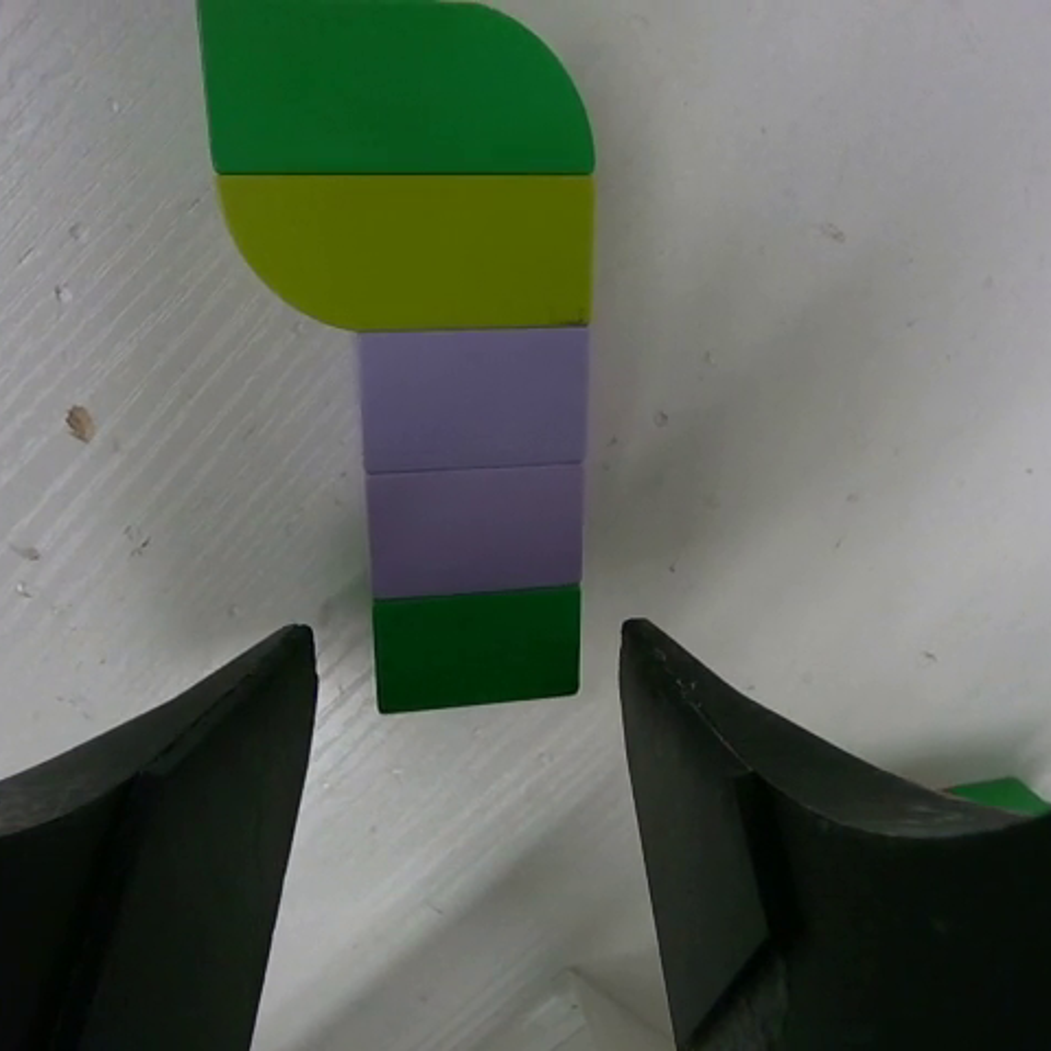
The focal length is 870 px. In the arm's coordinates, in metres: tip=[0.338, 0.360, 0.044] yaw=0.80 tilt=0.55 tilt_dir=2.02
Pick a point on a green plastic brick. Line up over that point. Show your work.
Green plastic brick: at (456, 651)
Going straight down, the gripper lands at: (466, 643)
Error right in the image ≈ -0.005 m
Error up in the image ≈ 0.008 m
Image right, in the arm's axes = (cos(yaw), sin(yaw)) = (cos(0.80), sin(0.80)) = (0.697, 0.717)
Image up, in the arm's axes = (-sin(yaw), cos(yaw)) = (-0.717, 0.697)
Move = error right * image right + error up * image up = -0.005 * (0.697, 0.717) + 0.008 * (-0.717, 0.697) = (-0.009, 0.002) m
Target = tip + move = (0.338, 0.360) + (-0.009, 0.002) = (0.329, 0.362) m
Distance to move = sqrt((-0.009)^2 + 0.002^2) = 0.009 m
Lined up to begin with (within 0.02 m)? 0.009 < 0.02, so yes
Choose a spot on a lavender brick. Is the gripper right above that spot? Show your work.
Lavender brick: at (452, 399)
Going straight down, the gripper lands at: (466, 643)
Error right in the image ≈ -0.004 m
Error up in the image ≈ 0.046 m
Image right, in the arm's axes = (cos(yaw), sin(yaw)) = (cos(0.80), sin(0.80)) = (0.697, 0.717)
Image up, in the arm's axes = (-sin(yaw), cos(yaw)) = (-0.717, 0.697)
Move = error right * image right + error up * image up = -0.004 * (0.697, 0.717) + 0.046 * (-0.717, 0.697) = (-0.036, 0.029) m
Target = tip + move = (0.338, 0.360) + (-0.036, 0.029) = (0.302, 0.389) m
Distance to move = sqrt((-0.036)^2 + 0.029^2) = 0.046 m
Lined up (within 0.02 m)? 0.046 >= 0.02, so no
